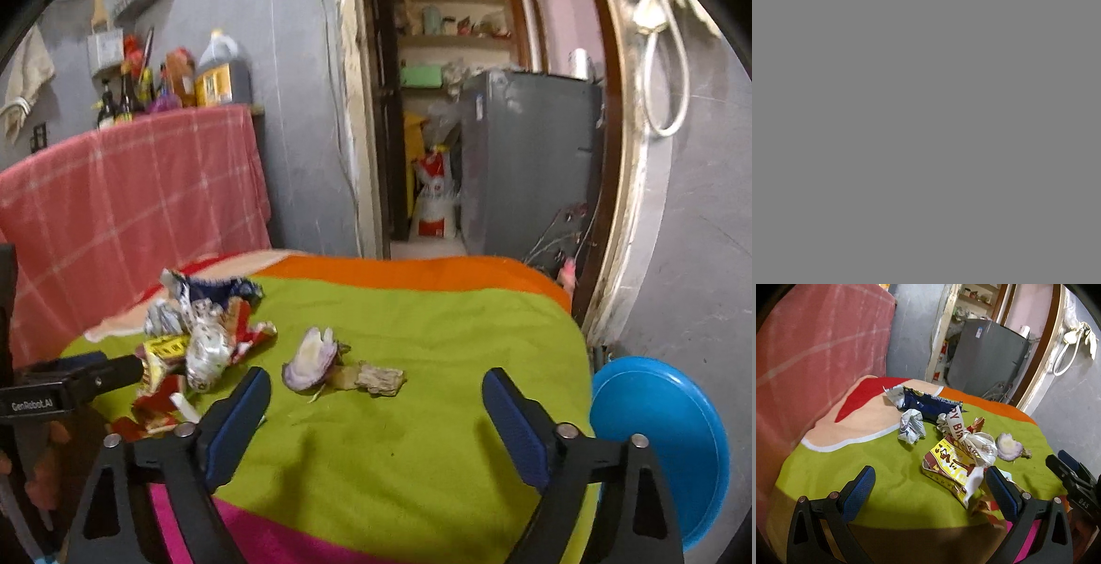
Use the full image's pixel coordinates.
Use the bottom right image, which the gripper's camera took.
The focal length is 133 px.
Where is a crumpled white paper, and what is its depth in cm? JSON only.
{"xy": [912, 426], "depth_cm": 15.6}
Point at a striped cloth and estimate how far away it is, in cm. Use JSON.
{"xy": [842, 460], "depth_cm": 10.7}
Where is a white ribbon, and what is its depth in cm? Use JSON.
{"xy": [955, 421], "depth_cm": 15.6}
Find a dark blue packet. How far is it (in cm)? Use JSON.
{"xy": [930, 408], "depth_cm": 18.9}
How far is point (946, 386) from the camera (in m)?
1.478
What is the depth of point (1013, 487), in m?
0.070
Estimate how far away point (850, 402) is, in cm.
17.8
